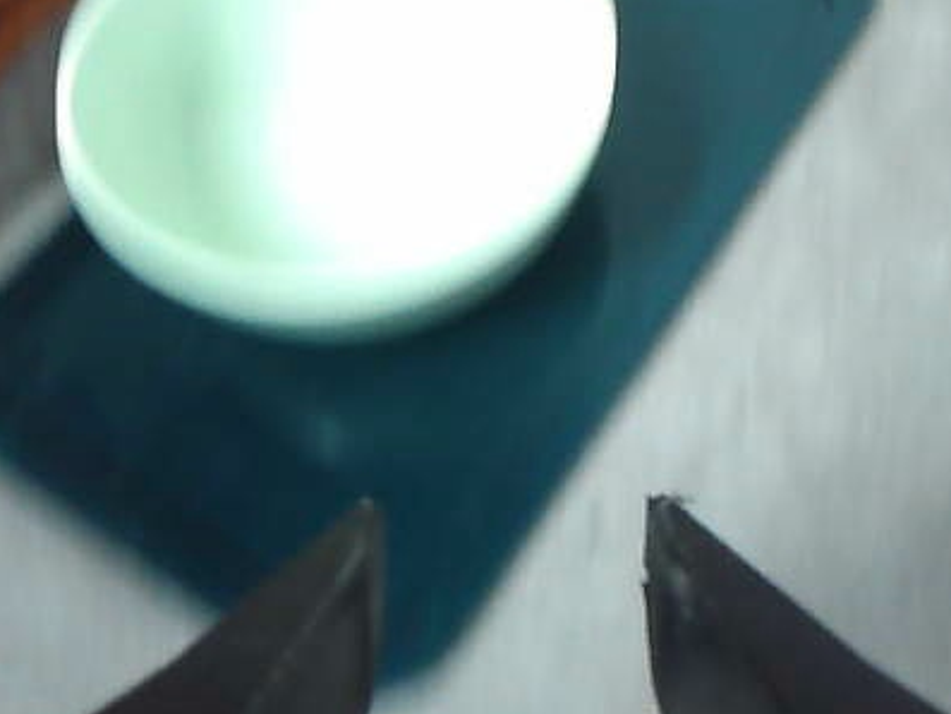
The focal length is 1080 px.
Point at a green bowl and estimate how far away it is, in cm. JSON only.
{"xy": [336, 75], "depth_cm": 31.3}
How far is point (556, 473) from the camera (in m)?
0.267
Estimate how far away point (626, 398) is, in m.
0.280
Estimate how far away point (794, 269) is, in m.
0.292
